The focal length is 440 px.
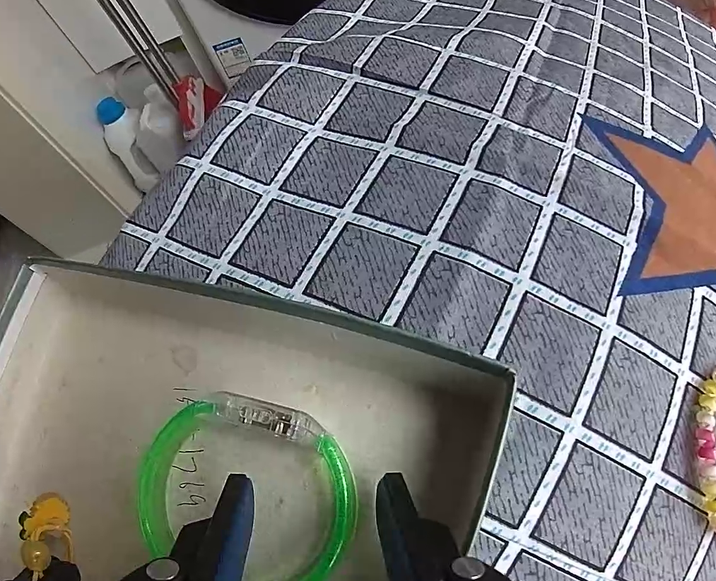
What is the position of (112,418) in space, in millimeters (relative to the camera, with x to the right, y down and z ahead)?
(-103, 50, 155)

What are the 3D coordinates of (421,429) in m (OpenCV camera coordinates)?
(0.022, 0.046, 0.139)

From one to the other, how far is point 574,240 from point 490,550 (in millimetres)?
126

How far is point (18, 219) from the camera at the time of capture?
0.788m

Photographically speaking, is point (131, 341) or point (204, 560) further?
point (131, 341)

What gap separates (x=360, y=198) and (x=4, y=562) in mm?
252

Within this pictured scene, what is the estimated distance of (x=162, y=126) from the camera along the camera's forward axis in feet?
2.671

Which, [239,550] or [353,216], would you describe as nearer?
[239,550]

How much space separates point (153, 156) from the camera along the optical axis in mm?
877

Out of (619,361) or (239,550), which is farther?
(619,361)

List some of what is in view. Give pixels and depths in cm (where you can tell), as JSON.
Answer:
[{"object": "checked grey tablecloth", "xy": [466, 178], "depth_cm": 18.7}, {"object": "tray floor", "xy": [98, 390], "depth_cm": 16.2}, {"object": "green translucent bangle", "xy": [154, 482]}]

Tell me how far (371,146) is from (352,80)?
0.053 meters

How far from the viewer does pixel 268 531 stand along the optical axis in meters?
0.128

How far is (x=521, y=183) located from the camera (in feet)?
0.599

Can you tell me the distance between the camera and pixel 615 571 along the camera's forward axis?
0.361 feet

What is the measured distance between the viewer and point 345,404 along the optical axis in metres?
0.144

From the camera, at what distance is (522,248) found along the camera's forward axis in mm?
168
